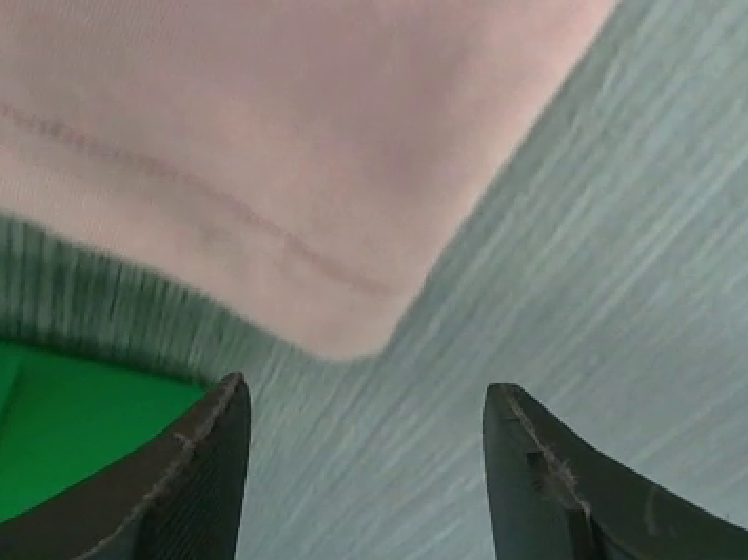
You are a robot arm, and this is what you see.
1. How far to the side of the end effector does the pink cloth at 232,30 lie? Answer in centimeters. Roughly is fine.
2 to the left
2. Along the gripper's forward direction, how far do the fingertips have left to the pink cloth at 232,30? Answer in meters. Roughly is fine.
0.03
